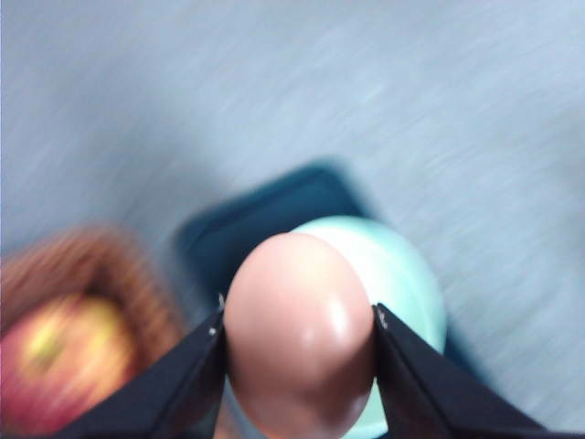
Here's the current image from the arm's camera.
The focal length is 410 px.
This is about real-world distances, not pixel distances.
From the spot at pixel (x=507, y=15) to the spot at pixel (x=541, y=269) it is 338 mm.
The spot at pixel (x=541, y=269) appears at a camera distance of 391 mm.
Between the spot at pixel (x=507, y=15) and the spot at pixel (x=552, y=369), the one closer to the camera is the spot at pixel (x=552, y=369).
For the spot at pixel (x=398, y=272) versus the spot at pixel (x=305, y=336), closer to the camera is the spot at pixel (x=305, y=336).
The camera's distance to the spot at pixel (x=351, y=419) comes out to 106 mm.
